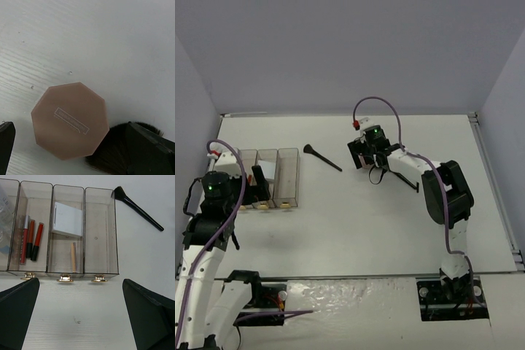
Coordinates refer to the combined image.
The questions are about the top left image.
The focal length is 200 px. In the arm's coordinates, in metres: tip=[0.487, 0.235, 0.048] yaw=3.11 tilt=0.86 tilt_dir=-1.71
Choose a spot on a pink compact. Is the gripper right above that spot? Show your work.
Pink compact: pixel (70, 109)
Spot straight below the gripper: (67, 123)
Gap right in the picture: about 0.004 m
Gap up in the picture: about 0.012 m
Picture right, in the arm's axes = (cos(yaw), sin(yaw)) = (cos(3.11), sin(3.11)) = (-1.000, 0.032)
Picture up, in the arm's axes = (-sin(yaw), cos(yaw)) = (-0.032, -1.000)
Move = gap right * picture right + gap up * picture up = 0.004 * (-1.000, 0.032) + 0.012 * (-0.032, -1.000) = (-0.004, -0.012) m
Target = tip + move = (0.487, 0.235) + (-0.004, -0.012) = (0.483, 0.223) m
Distance to move = sqrt((-0.004)^2 + (-0.012)^2) = 0.013 m
Lined up (within 0.02 m)? 0.013 < 0.02, so yes
